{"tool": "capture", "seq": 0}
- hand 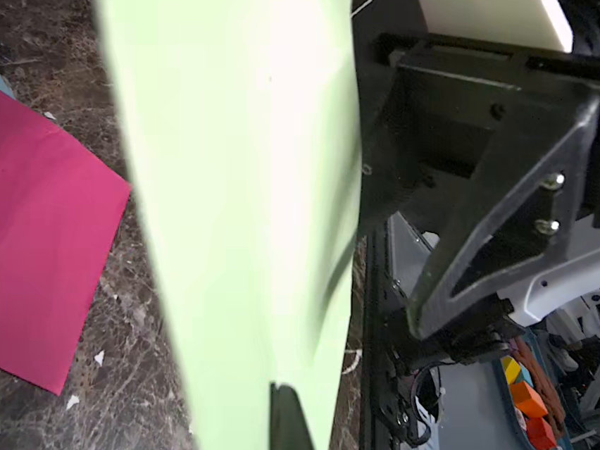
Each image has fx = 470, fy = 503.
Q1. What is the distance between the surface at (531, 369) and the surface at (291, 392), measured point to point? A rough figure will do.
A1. 96 cm

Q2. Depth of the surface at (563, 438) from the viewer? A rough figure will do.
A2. 98 cm

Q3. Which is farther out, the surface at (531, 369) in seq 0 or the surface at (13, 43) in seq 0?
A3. the surface at (531, 369) in seq 0

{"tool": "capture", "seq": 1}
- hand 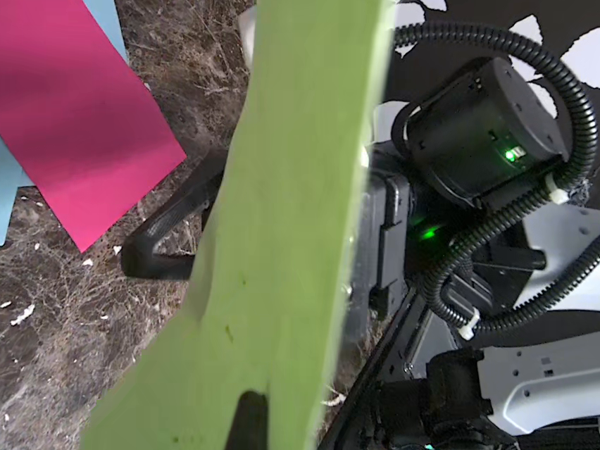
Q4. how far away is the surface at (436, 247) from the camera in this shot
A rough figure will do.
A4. 29 cm

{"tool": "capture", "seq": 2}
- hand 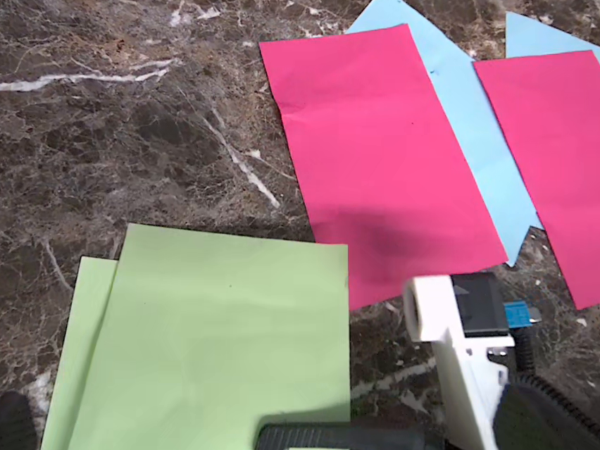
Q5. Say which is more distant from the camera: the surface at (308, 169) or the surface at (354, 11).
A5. the surface at (354, 11)

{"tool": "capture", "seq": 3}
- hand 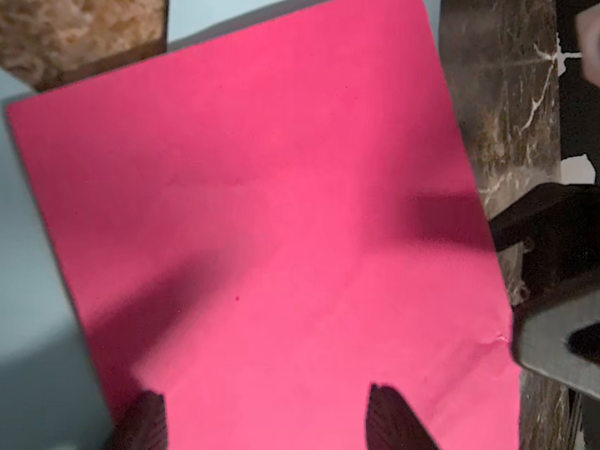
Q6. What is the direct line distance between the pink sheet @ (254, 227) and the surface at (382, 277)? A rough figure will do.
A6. 6 cm

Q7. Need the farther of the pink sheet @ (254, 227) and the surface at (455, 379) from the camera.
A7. the surface at (455, 379)

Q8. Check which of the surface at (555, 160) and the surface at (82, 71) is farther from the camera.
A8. the surface at (555, 160)

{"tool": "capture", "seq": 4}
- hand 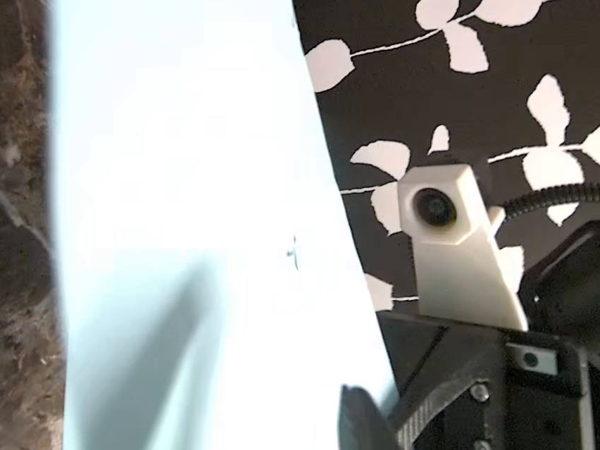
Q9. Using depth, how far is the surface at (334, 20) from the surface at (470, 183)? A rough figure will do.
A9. 61 cm

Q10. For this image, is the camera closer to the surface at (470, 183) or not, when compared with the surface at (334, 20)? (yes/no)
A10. yes

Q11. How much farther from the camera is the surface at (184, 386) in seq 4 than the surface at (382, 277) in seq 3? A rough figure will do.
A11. 7 cm

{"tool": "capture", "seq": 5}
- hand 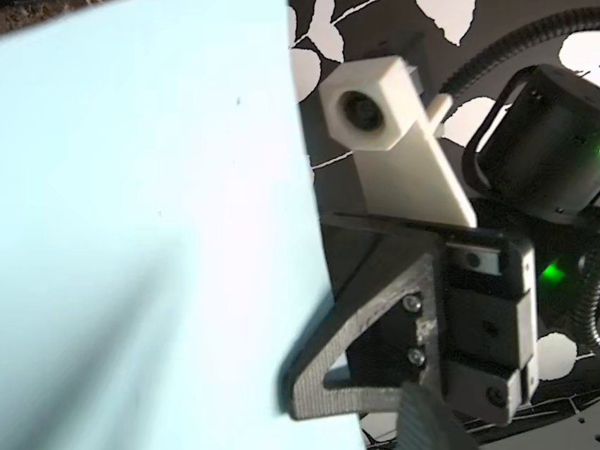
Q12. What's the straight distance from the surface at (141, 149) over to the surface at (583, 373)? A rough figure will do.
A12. 95 cm

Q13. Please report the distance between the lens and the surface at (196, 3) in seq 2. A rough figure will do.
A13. 37 cm

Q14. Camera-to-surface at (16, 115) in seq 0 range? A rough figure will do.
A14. 30 cm

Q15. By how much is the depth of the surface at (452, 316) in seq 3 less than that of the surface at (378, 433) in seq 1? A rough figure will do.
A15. 40 cm

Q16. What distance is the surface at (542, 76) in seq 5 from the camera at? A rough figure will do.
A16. 22 cm

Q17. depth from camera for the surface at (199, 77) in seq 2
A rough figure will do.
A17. 36 cm

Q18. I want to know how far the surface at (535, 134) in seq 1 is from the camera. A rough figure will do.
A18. 23 cm

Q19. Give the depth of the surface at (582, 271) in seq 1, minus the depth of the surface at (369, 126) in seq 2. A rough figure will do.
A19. -9 cm

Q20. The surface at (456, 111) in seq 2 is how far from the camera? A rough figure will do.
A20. 42 cm

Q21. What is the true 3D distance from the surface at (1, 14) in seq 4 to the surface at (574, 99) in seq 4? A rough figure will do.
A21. 75 cm

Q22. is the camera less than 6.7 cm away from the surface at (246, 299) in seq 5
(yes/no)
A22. no

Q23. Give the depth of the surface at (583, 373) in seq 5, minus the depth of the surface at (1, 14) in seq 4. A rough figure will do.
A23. 69 cm

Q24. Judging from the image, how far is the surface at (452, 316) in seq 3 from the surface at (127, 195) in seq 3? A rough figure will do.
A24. 14 cm

